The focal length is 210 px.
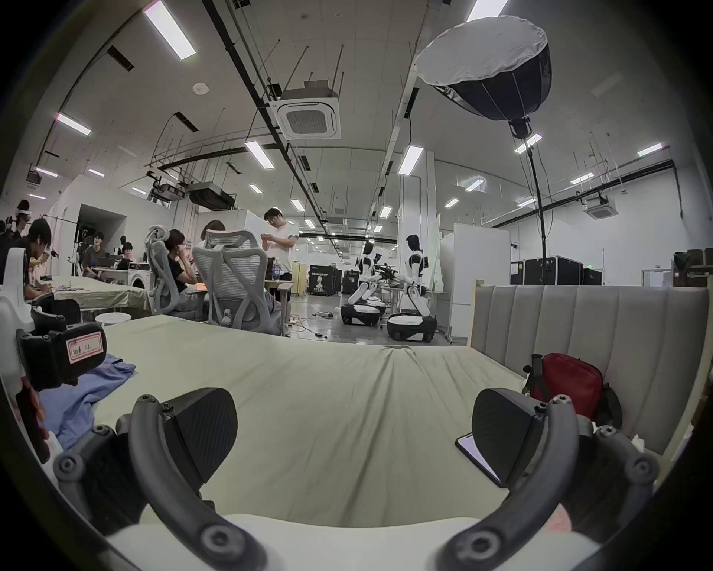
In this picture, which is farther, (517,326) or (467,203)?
(467,203)

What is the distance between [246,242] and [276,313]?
22.39 inches

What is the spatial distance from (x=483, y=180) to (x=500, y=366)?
306.39 inches

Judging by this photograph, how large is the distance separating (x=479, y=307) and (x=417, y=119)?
538.4 cm

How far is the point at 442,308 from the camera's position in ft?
10.691

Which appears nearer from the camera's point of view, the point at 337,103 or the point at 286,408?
the point at 286,408

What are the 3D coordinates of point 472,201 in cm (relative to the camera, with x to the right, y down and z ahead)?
(415.6, -303.7, 649.0)

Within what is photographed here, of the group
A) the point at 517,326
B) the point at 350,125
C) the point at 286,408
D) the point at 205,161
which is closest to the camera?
the point at 286,408

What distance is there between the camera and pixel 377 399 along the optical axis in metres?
0.519

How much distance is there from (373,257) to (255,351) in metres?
3.353

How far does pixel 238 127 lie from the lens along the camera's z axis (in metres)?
3.950

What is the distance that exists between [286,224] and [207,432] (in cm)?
280.6

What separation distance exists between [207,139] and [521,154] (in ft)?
30.718

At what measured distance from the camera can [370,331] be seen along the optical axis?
333.0 centimetres

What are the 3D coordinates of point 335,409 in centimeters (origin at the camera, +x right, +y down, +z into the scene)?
(-5.3, 30.3, 46.2)

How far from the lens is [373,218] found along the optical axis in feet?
25.942

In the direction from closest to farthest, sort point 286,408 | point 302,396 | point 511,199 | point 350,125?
point 286,408 < point 302,396 < point 350,125 < point 511,199

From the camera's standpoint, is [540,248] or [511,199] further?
[511,199]

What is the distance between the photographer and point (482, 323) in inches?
36.40

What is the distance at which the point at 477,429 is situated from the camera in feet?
0.257

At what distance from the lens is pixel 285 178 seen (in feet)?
21.642

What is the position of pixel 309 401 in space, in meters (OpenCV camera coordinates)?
(-0.120, 0.297, 0.482)

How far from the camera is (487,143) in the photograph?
4339 millimetres
